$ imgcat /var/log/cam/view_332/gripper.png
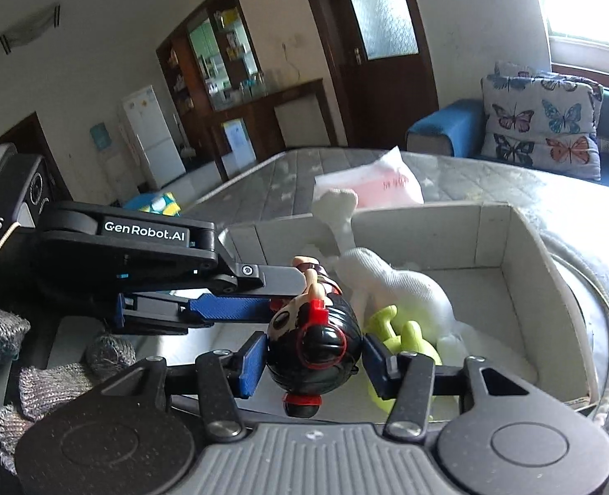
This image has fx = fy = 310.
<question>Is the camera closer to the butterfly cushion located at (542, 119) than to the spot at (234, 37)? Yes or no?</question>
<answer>yes</answer>
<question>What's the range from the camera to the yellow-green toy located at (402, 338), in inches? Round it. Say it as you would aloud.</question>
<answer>six inches</answer>
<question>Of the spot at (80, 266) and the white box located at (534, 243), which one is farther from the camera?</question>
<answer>the white box located at (534, 243)</answer>
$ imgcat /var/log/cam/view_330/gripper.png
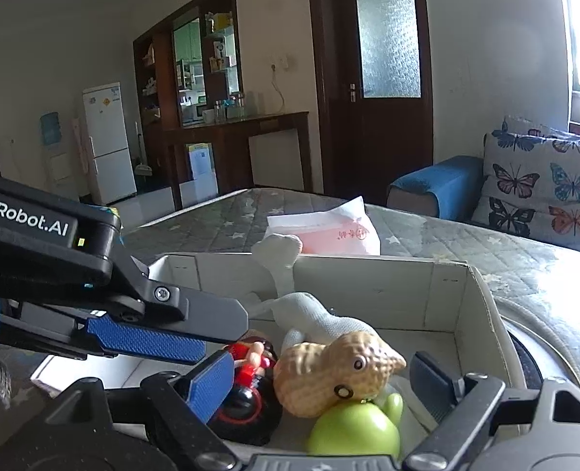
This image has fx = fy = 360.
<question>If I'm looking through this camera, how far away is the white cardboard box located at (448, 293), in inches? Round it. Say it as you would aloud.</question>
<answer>eleven inches</answer>
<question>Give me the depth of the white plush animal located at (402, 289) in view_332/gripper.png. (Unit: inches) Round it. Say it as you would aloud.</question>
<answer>eight inches</answer>
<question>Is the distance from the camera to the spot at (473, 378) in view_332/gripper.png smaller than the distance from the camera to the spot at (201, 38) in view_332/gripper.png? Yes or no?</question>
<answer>yes</answer>
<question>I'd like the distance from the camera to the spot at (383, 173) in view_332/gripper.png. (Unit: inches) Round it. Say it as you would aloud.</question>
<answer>thirteen inches</answer>
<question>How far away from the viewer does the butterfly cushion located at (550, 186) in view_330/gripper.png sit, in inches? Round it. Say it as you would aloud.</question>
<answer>forty-six inches</answer>
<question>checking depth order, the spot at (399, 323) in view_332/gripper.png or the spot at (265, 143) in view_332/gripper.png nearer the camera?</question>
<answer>the spot at (399, 323) in view_332/gripper.png</answer>
